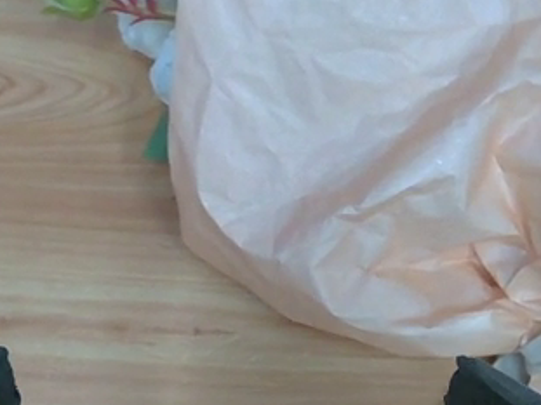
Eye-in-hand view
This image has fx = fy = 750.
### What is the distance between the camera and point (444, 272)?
The depth is 12.8 inches.

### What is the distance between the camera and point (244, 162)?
The depth is 12.6 inches.

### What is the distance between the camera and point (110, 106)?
The depth is 15.5 inches.

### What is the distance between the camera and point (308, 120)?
The depth is 12.5 inches.

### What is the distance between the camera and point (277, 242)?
The depth is 12.5 inches.

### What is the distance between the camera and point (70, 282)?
The depth is 14.3 inches.

